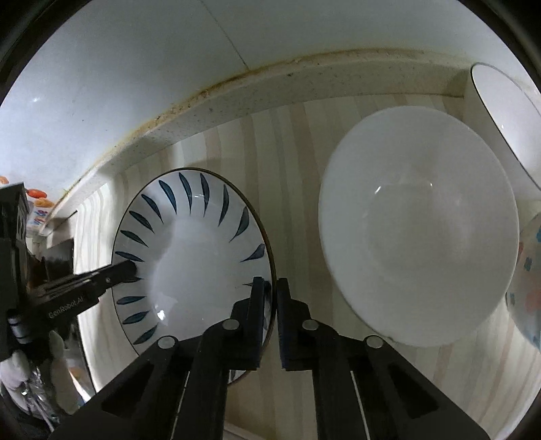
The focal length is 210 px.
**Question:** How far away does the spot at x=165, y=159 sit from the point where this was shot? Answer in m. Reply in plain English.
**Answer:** Looking through the camera, the spot at x=165, y=159 is about 0.194 m away.

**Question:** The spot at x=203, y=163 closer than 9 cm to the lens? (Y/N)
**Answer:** N

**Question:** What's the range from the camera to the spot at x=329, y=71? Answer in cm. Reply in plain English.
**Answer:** The spot at x=329, y=71 has a depth from the camera of 11.7 cm.

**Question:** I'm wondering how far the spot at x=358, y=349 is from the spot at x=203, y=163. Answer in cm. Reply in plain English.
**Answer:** A string stretched from the spot at x=203, y=163 to the spot at x=358, y=349 would measure 17.9 cm.

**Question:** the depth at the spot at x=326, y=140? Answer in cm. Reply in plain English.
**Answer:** In this image, the depth of the spot at x=326, y=140 is roughly 14.1 cm.

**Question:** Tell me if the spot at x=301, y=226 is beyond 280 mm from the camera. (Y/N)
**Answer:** N

